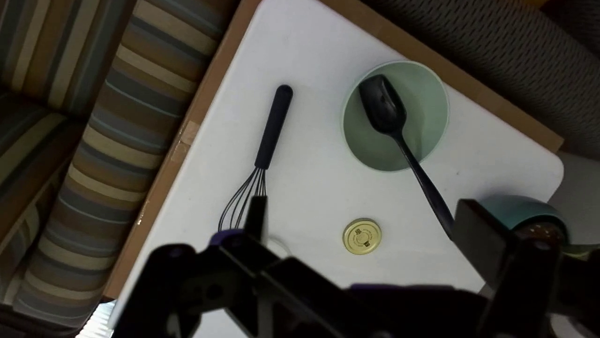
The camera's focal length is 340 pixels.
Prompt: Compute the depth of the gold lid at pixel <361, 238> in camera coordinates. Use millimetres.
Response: I'd estimate 577 millimetres.

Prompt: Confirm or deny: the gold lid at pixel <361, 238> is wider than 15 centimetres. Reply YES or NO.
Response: NO

